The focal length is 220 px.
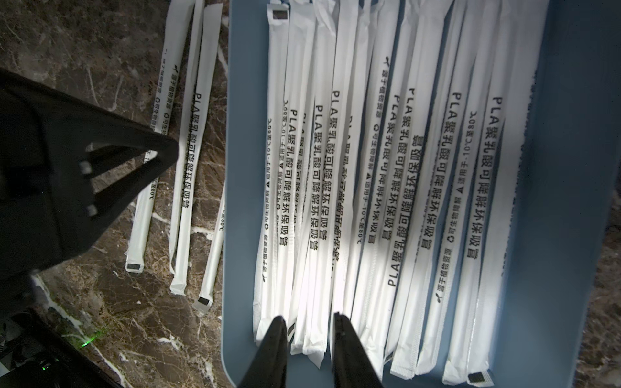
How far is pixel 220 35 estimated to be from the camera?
0.575 feet

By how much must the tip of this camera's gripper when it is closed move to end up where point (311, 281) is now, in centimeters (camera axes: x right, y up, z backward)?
(0.3, -0.5, -6.3)

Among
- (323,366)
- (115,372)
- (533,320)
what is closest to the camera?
(533,320)

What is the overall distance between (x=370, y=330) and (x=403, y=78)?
159 millimetres

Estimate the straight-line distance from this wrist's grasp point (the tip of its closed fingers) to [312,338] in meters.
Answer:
0.083

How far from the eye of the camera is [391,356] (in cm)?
15.3

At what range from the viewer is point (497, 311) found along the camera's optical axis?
0.446 feet

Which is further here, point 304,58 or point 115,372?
point 115,372

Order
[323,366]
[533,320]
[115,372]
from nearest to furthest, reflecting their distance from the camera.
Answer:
[533,320]
[323,366]
[115,372]

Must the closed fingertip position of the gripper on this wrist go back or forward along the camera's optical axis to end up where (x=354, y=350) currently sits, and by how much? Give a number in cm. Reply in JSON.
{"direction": "back", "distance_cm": 2.4}

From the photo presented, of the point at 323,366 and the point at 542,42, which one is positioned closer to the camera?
the point at 542,42

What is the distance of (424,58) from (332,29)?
0.060 meters

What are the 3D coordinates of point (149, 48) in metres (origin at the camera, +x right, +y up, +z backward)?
(-0.141, 0.125, -0.194)

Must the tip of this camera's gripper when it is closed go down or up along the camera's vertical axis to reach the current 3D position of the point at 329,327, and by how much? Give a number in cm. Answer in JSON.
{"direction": "down", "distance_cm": 3.8}

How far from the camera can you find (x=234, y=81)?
0.130 m

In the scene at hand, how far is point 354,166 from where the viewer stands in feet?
0.481

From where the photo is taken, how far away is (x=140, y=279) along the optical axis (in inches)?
8.50

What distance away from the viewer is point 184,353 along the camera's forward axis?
209 millimetres

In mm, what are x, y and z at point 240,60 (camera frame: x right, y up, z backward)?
(-40, 79, -133)

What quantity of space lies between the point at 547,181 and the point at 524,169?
0.042ft

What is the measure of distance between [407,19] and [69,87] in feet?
1.036

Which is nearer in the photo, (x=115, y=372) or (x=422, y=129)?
(x=422, y=129)

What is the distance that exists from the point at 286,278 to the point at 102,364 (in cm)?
25.3

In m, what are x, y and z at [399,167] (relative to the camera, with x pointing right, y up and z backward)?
(0.060, 0.019, -0.141)

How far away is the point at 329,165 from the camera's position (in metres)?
0.150

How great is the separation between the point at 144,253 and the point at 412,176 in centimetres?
24.5

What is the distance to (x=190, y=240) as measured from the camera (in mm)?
197
